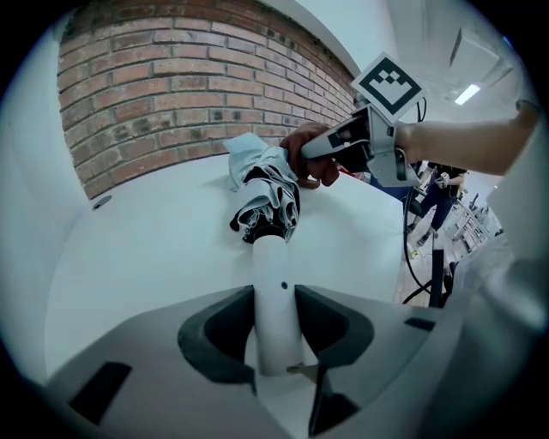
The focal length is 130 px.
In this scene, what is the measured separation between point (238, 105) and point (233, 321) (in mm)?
629

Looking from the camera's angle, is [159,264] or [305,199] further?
[305,199]

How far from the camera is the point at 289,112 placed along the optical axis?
577mm

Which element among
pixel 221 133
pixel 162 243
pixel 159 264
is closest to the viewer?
pixel 159 264

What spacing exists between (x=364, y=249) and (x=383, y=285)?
5.7 centimetres

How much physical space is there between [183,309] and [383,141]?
0.28 metres

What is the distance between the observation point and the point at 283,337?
6.9 centimetres

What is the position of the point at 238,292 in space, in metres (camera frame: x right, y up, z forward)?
(-0.028, -0.052, 0.085)

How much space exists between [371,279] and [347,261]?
3.6 cm

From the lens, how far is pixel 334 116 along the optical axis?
2.743 ft

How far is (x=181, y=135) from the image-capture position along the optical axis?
334 mm

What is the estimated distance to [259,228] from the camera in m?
0.12

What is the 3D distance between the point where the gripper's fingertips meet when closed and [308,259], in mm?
48

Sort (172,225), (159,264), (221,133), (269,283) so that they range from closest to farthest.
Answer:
(269,283), (159,264), (172,225), (221,133)

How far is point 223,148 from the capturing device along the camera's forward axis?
1.529 feet

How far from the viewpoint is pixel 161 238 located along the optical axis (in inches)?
5.60

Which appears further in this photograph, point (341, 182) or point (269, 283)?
point (341, 182)

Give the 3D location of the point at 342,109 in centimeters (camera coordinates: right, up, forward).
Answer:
(58.7, 99.3, 86.5)

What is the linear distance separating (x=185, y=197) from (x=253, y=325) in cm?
24.3

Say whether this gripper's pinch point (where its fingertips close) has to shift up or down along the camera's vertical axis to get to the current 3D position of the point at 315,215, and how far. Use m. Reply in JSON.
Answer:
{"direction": "up", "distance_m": 0.063}

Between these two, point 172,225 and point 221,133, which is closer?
point 172,225

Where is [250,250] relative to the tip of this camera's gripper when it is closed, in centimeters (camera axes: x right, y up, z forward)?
(-3.8, 1.9, 3.7)

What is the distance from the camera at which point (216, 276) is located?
0.12 meters

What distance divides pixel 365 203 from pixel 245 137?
0.29 meters

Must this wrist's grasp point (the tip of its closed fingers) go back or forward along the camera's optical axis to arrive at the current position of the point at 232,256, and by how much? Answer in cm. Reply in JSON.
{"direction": "forward", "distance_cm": 2.9}

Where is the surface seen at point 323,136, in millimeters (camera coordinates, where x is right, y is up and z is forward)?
(67, 120, 160)

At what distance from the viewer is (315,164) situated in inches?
8.30
